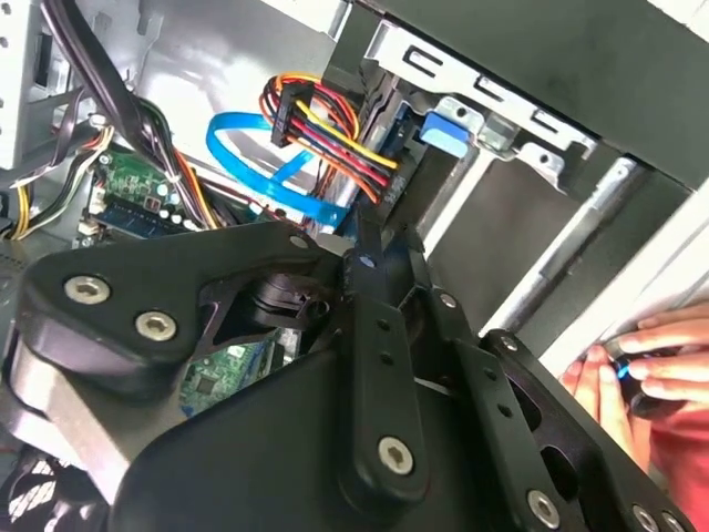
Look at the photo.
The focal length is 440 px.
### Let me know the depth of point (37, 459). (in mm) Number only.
338

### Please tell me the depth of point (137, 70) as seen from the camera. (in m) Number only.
0.236

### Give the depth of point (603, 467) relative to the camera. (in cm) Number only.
8.5

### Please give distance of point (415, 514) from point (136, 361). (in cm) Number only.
4.6

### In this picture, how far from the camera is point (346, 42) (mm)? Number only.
132

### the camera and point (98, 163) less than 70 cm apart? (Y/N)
Y

